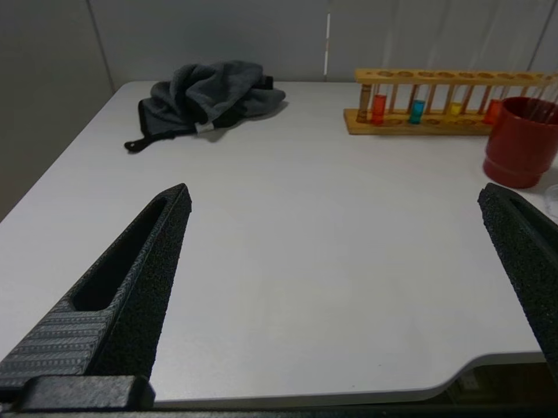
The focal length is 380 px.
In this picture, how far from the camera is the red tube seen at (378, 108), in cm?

about 53.0cm

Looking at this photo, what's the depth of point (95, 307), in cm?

about 8.1cm

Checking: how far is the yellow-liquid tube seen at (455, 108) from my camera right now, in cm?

about 54.4cm

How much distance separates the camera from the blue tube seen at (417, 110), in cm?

about 53.1cm

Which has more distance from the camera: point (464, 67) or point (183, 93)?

point (464, 67)

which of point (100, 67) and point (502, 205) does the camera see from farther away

point (100, 67)

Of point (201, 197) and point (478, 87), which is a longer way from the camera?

point (478, 87)

